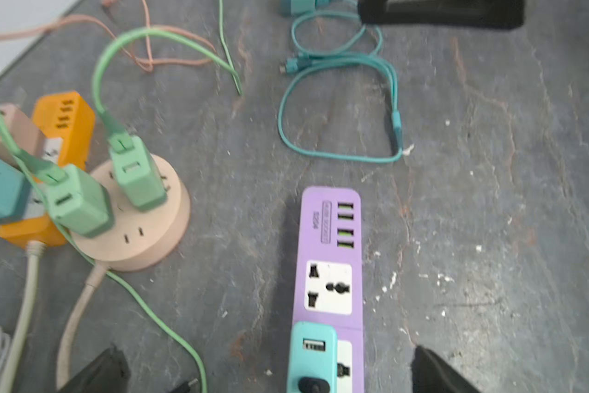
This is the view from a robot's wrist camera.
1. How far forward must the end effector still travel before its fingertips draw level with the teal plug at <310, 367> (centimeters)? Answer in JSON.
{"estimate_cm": 4.6}
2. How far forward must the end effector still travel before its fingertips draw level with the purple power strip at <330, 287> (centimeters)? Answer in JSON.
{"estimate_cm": 11.0}
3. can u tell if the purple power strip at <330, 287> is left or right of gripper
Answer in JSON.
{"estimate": "right"}
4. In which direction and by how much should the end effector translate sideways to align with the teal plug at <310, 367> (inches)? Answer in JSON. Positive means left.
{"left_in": -0.9}
